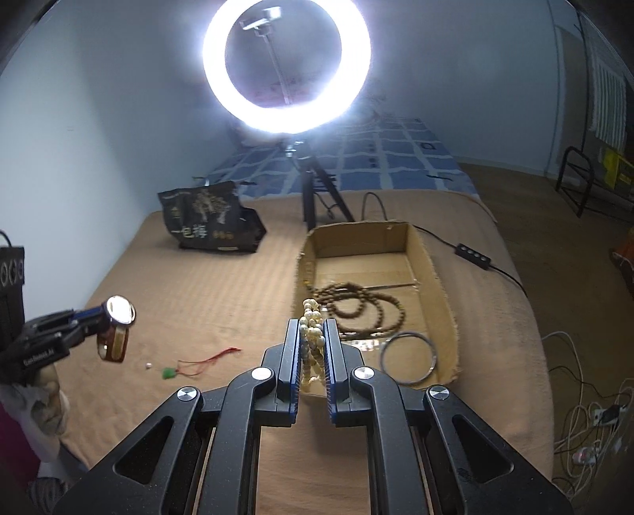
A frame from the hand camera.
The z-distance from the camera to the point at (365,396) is 6.7cm.
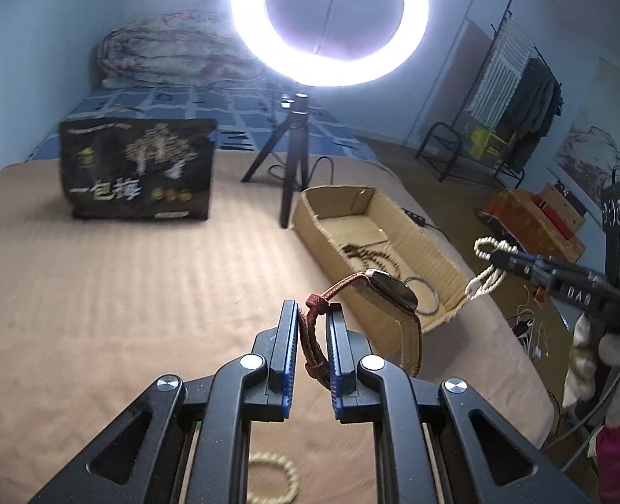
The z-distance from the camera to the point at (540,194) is 138.4cm.
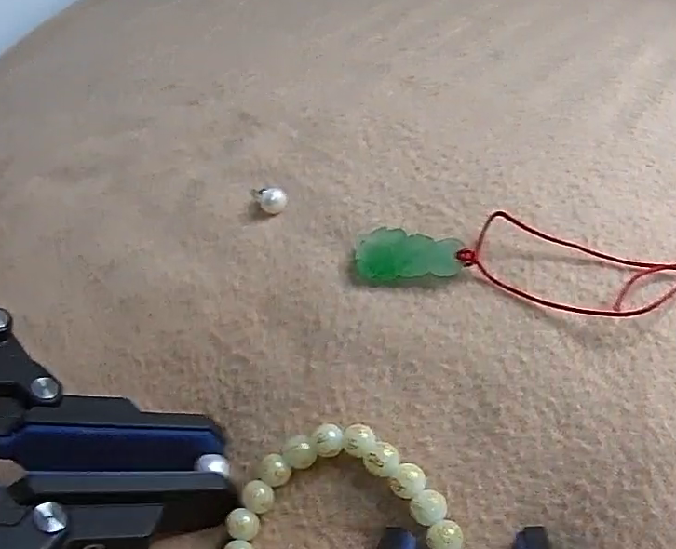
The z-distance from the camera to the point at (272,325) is 16.0cm.
